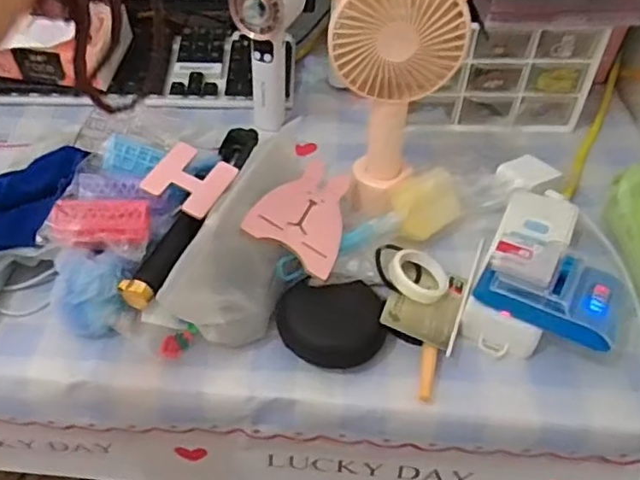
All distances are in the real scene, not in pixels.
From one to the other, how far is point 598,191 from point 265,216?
1.054 ft

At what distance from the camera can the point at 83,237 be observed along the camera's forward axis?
0.423 metres

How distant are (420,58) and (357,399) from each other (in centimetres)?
25.9

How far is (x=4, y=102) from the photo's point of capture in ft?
2.219

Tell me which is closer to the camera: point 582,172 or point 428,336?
point 428,336

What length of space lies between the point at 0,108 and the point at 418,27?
0.486 metres

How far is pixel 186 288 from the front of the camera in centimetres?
40.7

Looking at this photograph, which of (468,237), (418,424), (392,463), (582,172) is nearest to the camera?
(418,424)

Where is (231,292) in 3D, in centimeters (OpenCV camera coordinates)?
(-6.3, 3.7, 42.7)

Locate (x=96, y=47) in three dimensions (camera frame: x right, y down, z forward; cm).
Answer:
(-24.5, -21.1, 64.6)

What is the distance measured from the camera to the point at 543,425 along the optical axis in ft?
1.409

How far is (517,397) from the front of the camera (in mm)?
427

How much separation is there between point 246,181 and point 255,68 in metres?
0.196

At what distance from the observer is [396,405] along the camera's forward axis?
43.1 centimetres

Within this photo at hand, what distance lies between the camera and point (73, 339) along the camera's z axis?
446 mm

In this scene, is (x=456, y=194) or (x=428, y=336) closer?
(x=428, y=336)

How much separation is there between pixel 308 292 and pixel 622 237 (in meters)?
0.254

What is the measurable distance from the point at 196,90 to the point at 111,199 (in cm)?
28.3

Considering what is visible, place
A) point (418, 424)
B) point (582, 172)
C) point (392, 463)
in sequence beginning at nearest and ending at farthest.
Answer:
point (418, 424)
point (392, 463)
point (582, 172)

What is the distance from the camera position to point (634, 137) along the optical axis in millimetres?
674

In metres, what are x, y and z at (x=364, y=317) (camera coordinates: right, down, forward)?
(0.031, 0.056, 0.452)

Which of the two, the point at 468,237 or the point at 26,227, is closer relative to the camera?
the point at 26,227

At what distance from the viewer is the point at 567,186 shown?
595 mm
